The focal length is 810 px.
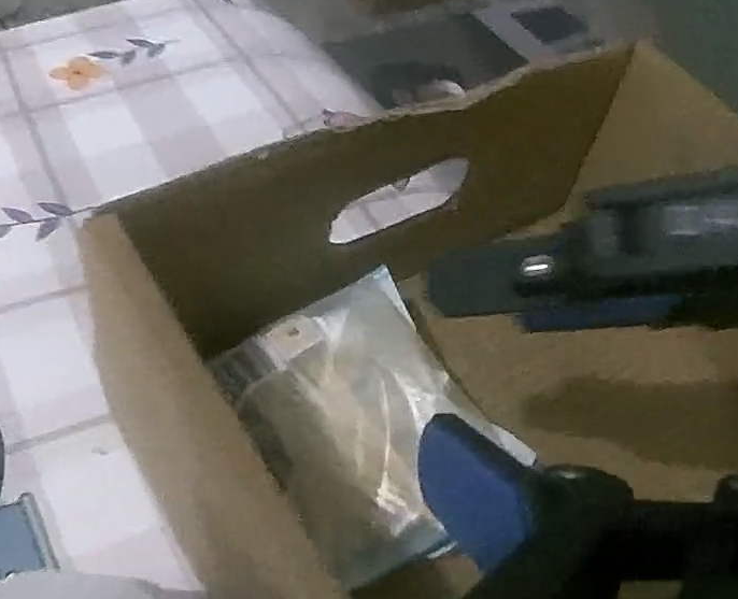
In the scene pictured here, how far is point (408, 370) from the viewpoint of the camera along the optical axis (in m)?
0.313

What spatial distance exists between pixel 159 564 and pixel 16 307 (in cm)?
14.1

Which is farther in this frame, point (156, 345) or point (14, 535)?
point (14, 535)

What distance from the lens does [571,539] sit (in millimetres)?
87

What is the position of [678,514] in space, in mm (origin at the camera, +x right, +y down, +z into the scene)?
(40, 27, 95)

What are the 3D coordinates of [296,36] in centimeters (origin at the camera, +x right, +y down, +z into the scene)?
(-4.7, -18.3, 53.7)

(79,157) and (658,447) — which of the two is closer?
(658,447)

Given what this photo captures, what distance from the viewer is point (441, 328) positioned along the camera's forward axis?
14.94 inches

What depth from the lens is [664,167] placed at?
15.08 inches

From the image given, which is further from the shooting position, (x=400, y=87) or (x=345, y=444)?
(x=400, y=87)

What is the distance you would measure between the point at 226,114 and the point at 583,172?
20.6 centimetres

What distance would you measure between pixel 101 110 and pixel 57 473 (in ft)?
0.755

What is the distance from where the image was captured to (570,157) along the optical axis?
1.337 feet

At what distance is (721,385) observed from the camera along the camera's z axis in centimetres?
38.7

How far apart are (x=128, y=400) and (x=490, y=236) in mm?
214

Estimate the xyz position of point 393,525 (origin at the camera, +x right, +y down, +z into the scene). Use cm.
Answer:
(1.1, 8.2, 28.6)

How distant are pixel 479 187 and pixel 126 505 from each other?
21.2cm

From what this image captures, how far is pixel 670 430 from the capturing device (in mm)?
367

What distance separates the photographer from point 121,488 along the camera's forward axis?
300 mm

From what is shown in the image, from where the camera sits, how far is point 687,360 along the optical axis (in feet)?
1.294

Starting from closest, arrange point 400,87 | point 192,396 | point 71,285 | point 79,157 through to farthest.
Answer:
point 192,396
point 71,285
point 79,157
point 400,87

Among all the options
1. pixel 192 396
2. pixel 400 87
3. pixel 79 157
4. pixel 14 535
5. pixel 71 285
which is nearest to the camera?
pixel 192 396

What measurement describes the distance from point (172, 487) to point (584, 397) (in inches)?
7.84
